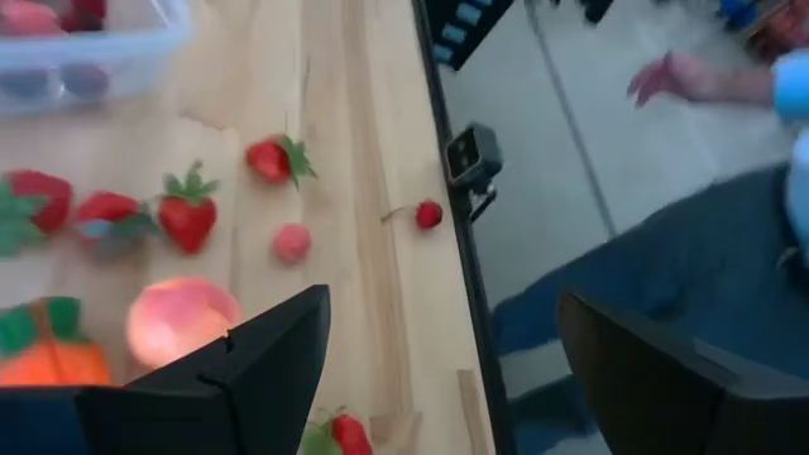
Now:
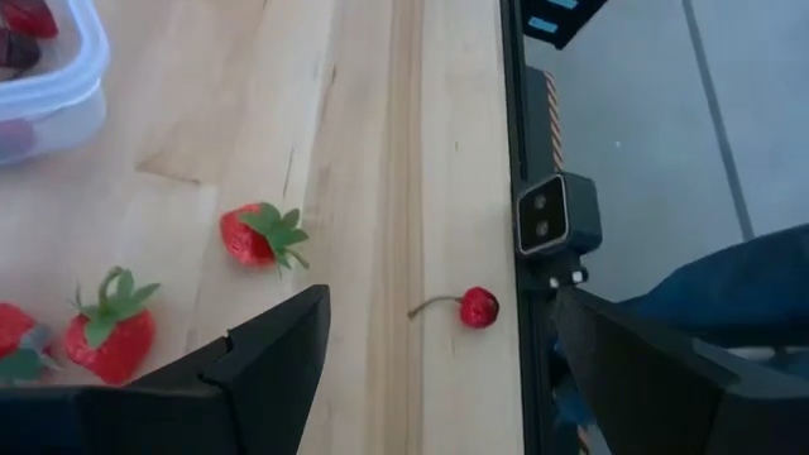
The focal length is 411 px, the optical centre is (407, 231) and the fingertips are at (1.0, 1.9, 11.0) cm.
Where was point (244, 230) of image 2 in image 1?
[274, 150]
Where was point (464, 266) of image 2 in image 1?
[414, 194]
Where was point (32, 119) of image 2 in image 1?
[105, 70]
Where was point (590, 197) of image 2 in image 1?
[492, 139]
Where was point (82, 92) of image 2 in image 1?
[161, 51]
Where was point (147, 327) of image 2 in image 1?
[210, 213]
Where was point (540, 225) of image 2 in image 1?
[463, 159]
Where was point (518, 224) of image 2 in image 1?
[448, 163]
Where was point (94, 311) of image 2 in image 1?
[180, 194]
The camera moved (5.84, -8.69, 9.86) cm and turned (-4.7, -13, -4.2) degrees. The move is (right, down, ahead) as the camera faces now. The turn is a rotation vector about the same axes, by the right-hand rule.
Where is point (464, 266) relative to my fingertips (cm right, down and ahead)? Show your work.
Match in image 1: (414, 194)
Lens distortion: small
Without the rotation = (414, 194) rotated by (4.7, 13, 4.2) degrees = (514, 162)
Shift in y = 162 - 266 = -104 px
Pixels from centre = 162 - 231 = -69 px
Depth = (focal length * move down - pixels from centre * move ahead) / shift = (411 * (-8.69) - (-69) * 9.86) / (-104) = (-3571.59 - (-680.34)) / (-104) = -2891.25 / (-104) = 27.8 cm
Right of the camera = (x - centre x) * depth / focal length = (464 - 407) * 27.8 / 411 = 3.9 cm
Down from the camera = (y - centre y) * depth / focal length = (266 - 231) * 27.8 / 411 = 2.4 cm
Offset = (right, down, depth) - fingertips = (3.9, 2.4, 27.8) - (1.0, 1.9, 11.0) = (2.9, 0.5, 16.8) cm
Between the fingers? no
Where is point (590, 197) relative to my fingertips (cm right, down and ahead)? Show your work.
Match in image 1: (492, 139)
Lens distortion: small
Without the rotation = (492, 139) rotated by (4.7, 13, 4.2) degrees = (608, 105)
Shift in y = 105 - 197 = -92 px
Pixels from centre = 105 - 231 = -126 px
Depth = (focal length * move down - pixels from centre * move ahead) / shift = (411 * (-8.69) - (-126) * 9.86) / (-92) = (-3571.59 - (-1242.36)) / (-92) = -2329.23 / (-92) = 25.3 cm
Right of the camera = (x - centre x) * depth / focal length = (590 - 407) * 25.3 / 411 = 11.3 cm
Down from the camera = (y - centre y) * depth / focal length = (197 - 231) * 25.3 / 411 = -2.1 cm
Offset = (right, down, depth) - fingertips = (11.3, -2.1, 25.3) - (1.0, 1.9, 11.0) = (10.3, -4.0, 14.3) cm
Between the fingers? no
